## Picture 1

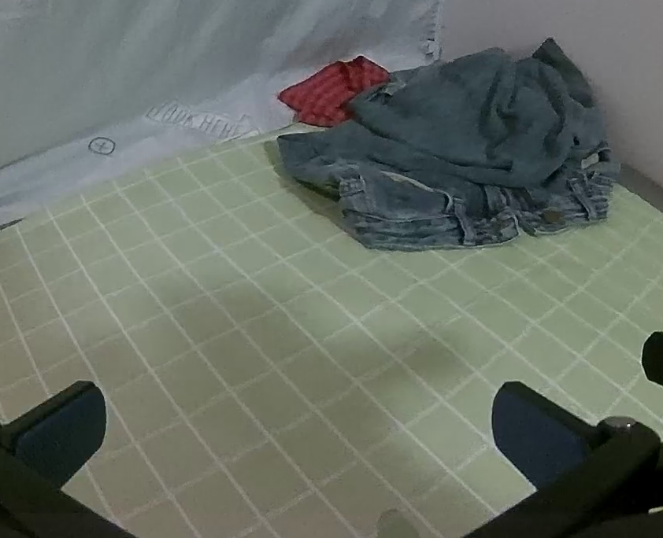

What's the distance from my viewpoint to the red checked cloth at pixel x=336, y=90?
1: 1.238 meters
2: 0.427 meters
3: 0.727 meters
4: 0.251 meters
3
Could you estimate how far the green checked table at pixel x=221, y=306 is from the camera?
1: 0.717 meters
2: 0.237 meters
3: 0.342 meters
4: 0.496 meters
4
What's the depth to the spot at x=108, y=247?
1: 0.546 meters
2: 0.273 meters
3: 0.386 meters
1
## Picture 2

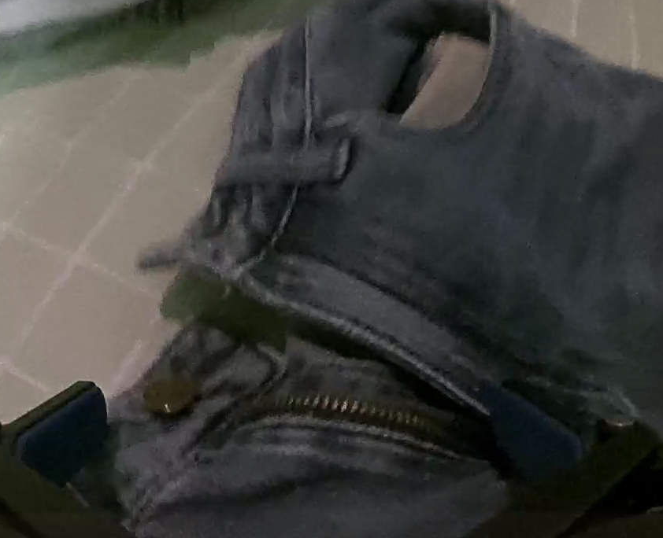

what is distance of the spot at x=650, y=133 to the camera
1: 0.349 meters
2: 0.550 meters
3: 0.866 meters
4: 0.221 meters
4
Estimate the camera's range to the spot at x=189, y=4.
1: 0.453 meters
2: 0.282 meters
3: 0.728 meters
2
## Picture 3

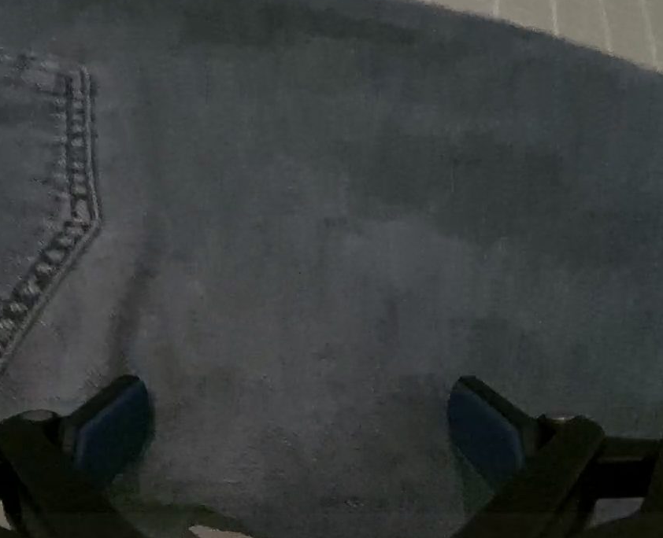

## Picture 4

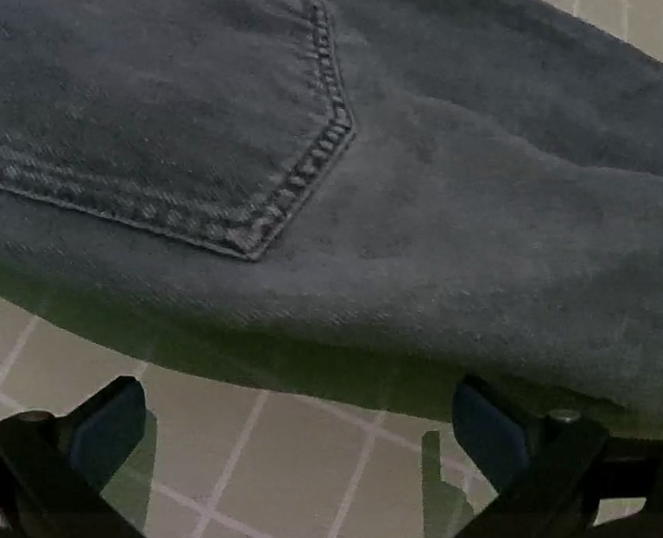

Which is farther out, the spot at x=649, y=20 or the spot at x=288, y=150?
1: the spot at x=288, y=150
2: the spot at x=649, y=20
2
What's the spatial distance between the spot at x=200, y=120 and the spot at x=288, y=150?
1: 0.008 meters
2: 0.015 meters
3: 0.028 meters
3
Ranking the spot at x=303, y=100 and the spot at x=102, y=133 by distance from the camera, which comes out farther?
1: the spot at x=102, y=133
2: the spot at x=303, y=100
2
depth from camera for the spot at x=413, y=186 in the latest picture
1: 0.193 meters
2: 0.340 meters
1
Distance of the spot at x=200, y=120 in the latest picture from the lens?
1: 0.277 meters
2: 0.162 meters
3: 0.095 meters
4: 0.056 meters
2
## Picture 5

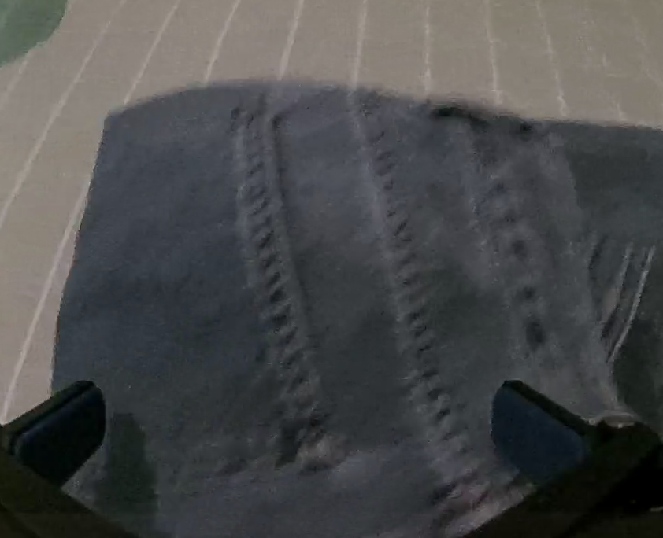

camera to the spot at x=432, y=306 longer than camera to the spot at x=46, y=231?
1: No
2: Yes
1
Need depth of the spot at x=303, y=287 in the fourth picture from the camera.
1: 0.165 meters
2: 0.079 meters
1
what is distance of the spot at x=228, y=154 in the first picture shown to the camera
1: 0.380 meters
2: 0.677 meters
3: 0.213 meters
2
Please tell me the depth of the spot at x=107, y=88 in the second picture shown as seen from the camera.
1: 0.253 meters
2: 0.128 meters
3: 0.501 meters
1
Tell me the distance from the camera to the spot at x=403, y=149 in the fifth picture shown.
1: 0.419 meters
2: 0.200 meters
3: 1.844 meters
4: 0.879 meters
2
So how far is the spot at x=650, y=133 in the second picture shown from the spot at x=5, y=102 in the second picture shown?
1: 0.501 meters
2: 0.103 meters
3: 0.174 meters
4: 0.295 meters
4
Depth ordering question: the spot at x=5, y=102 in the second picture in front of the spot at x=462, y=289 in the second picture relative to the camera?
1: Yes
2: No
2
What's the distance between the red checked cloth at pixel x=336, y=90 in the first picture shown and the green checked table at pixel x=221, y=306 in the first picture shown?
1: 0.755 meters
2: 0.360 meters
2
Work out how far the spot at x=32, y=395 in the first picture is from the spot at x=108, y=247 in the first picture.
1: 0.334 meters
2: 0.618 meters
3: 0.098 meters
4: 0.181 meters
4
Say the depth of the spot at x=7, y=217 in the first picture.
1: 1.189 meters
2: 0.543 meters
2
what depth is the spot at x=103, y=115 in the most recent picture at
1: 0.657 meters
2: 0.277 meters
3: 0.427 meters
2
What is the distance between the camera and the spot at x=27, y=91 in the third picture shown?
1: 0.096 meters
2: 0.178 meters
2
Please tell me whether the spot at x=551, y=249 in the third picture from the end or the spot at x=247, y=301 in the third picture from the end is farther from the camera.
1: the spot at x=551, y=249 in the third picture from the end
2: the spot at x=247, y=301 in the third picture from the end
1
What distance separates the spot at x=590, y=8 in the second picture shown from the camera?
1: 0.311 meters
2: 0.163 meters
1
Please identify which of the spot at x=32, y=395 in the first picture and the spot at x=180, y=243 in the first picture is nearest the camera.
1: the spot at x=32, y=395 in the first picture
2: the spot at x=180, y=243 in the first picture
1
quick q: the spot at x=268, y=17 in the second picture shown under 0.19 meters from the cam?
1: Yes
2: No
2
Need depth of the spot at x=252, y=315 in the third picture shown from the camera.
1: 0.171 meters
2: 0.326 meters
1
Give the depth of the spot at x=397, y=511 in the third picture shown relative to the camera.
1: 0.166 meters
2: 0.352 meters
1
